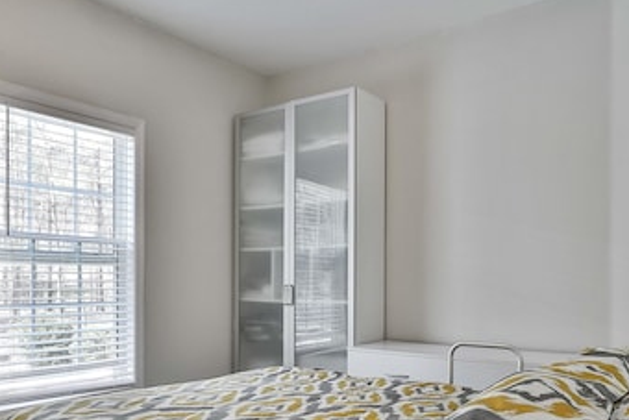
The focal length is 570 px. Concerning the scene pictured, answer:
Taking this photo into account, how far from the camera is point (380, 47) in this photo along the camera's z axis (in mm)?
3905

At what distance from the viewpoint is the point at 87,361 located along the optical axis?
301 cm

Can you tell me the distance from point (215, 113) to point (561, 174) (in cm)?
223

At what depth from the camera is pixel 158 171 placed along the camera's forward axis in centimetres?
355

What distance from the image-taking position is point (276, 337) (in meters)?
3.73

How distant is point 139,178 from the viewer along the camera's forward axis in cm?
335

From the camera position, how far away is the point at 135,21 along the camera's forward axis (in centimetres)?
350

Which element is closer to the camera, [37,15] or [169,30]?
[37,15]

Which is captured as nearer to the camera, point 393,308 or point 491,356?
point 491,356

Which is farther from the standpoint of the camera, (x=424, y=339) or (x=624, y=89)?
(x=424, y=339)

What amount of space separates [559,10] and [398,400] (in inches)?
93.9

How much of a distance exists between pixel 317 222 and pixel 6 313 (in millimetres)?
1853

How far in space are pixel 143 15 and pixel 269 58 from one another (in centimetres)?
93

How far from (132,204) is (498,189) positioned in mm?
2116

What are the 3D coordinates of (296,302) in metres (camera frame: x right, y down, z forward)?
(-0.12, 0.61, 3.67)

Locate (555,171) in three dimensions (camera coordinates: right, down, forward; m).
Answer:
(1.30, -0.20, 3.16)

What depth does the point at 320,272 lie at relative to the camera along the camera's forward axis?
11.9 ft

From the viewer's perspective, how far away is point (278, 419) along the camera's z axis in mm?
1684

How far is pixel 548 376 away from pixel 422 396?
0.83 meters

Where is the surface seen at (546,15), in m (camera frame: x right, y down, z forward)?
(1.26, -1.03, 3.29)

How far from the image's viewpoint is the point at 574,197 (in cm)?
308
